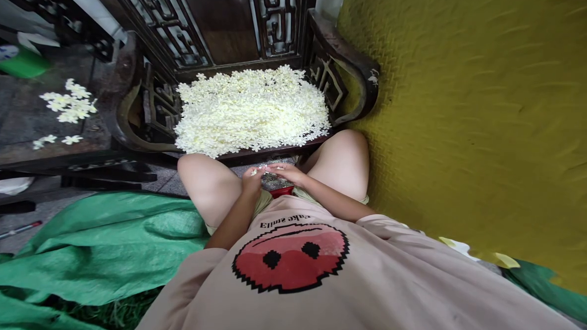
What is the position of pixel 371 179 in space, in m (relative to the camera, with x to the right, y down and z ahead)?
(0.248, 0.059, 0.523)

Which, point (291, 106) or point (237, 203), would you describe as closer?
point (237, 203)

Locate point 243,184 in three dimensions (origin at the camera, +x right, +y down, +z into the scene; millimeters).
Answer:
(-136, 68, 410)

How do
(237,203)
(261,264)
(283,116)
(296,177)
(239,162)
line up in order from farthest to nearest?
(239,162) → (283,116) → (296,177) → (237,203) → (261,264)

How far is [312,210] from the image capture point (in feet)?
1.21

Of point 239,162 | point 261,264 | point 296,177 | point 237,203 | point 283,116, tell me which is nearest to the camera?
point 261,264

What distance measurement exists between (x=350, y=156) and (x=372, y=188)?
0.18 meters

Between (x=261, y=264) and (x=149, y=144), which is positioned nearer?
(x=261, y=264)

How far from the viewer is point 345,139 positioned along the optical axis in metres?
0.47

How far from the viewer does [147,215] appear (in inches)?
21.22

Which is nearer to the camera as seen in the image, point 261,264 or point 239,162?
point 261,264

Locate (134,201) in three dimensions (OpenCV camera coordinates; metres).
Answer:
(-0.586, 0.179, 0.532)

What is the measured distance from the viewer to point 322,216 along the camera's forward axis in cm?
35.0

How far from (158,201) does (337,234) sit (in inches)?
25.37

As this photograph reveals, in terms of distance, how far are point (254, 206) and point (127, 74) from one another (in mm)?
557

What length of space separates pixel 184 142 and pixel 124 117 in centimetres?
18.5

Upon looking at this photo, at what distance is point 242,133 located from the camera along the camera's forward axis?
50.0cm

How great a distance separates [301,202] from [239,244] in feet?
0.58

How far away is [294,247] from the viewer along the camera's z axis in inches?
9.23

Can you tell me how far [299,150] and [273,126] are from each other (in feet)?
1.11

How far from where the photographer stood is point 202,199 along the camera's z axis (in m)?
0.38

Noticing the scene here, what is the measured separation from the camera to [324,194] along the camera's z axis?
390mm

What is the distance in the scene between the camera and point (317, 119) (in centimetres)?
61.0
